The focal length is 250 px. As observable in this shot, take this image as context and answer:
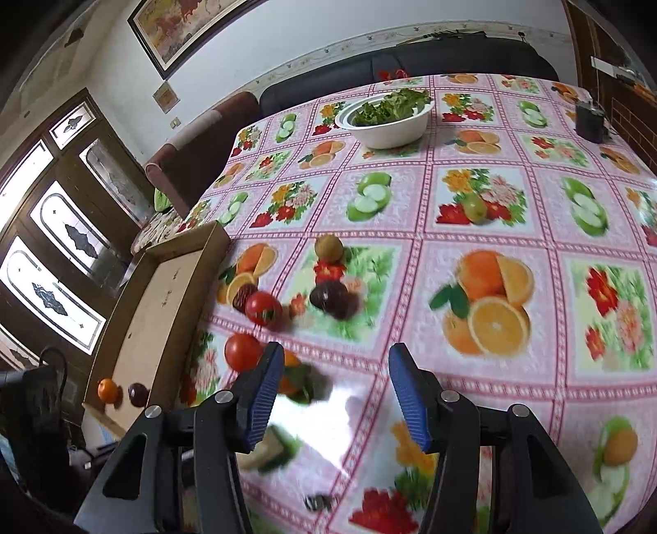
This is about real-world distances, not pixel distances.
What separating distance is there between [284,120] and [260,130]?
68mm

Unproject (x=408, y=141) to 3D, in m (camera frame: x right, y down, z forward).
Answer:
(0.101, -0.192, 0.296)

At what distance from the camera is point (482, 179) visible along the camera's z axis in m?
0.221

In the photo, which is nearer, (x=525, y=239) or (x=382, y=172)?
(x=525, y=239)

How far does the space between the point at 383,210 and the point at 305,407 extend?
0.643ft

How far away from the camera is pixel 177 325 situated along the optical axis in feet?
0.725

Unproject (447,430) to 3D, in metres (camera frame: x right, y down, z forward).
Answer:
(0.034, 0.045, 0.062)

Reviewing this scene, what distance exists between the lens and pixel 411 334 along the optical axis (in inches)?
6.52

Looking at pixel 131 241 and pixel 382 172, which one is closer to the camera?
pixel 382 172

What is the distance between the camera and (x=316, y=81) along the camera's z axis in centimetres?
114.8

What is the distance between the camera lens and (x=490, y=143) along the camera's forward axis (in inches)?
9.90

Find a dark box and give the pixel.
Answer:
(589, 121)

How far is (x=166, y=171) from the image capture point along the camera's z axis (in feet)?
3.401

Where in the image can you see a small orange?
(108, 389)

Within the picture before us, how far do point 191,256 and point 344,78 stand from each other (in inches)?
53.37

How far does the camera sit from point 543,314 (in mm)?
131

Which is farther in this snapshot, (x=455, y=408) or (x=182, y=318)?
(x=182, y=318)

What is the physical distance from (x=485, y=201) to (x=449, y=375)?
16.9cm

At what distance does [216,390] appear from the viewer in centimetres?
19.6
